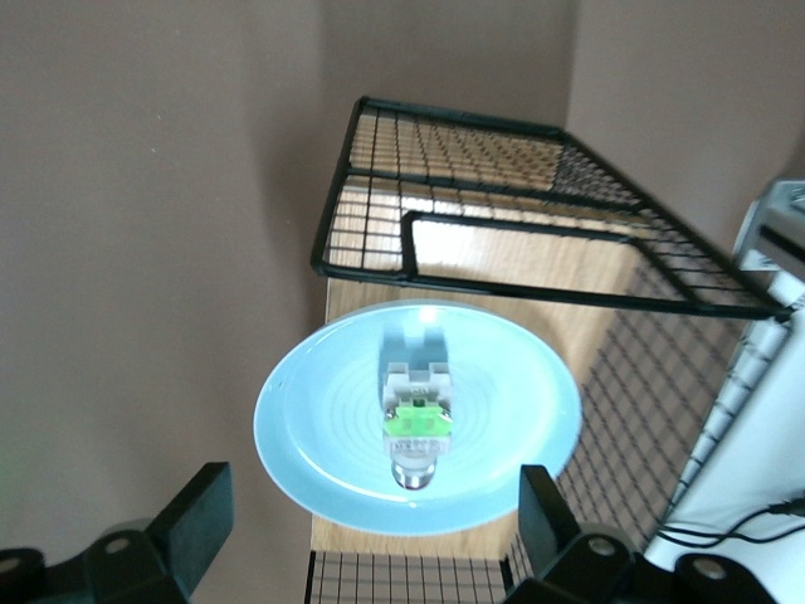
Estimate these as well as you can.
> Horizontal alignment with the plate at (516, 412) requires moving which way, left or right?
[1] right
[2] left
[1]
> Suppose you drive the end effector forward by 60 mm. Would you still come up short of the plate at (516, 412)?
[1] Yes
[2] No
[1]
